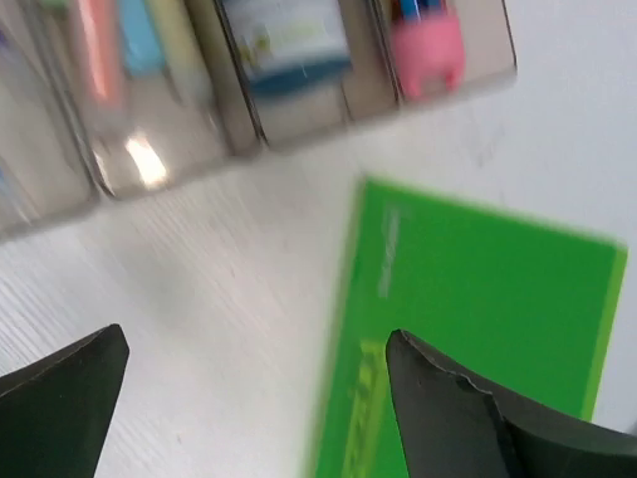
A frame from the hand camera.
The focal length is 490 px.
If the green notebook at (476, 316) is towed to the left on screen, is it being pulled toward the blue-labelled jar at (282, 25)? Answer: Yes
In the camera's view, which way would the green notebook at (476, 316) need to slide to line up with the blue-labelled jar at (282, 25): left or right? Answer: Left
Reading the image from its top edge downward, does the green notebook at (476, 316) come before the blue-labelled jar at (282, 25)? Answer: No
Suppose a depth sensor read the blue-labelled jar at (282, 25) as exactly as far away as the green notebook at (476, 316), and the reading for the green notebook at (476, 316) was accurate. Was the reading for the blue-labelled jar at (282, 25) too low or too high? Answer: Too high
